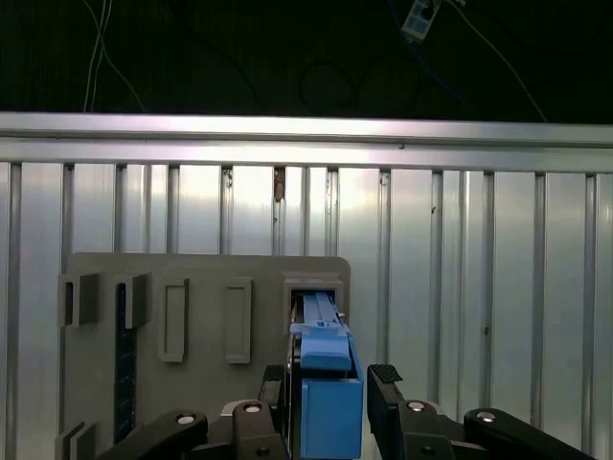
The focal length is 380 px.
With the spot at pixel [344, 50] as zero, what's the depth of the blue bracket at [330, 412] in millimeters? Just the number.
-1002
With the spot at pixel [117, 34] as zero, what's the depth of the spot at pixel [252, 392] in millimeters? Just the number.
-855
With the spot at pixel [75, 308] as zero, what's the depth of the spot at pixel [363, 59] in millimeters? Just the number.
874
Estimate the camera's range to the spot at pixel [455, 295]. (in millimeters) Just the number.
290
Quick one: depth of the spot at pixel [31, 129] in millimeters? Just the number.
285
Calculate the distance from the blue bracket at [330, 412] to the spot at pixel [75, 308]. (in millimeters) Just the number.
208
